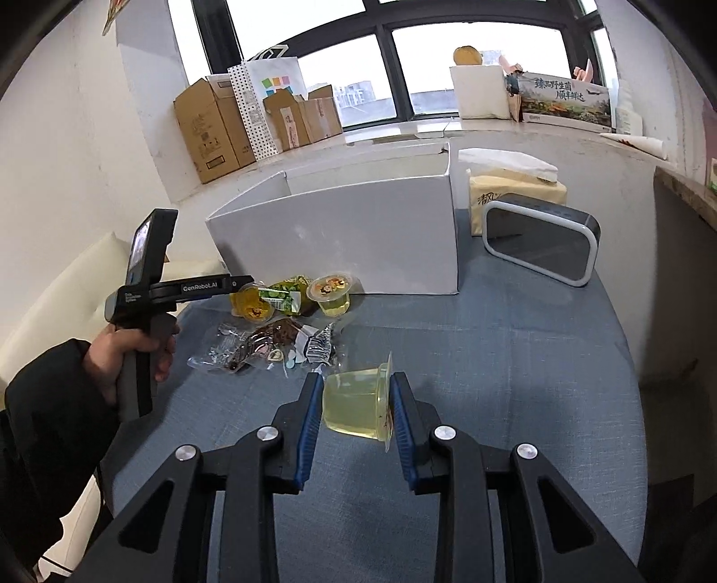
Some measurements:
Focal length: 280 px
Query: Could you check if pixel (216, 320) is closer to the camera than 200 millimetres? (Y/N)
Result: N
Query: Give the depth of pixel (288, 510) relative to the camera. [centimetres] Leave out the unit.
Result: 14.1
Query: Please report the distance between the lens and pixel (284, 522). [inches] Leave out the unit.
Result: 5.3
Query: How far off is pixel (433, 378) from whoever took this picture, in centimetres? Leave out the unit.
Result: 19.7
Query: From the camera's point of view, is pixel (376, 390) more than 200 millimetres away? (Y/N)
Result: N
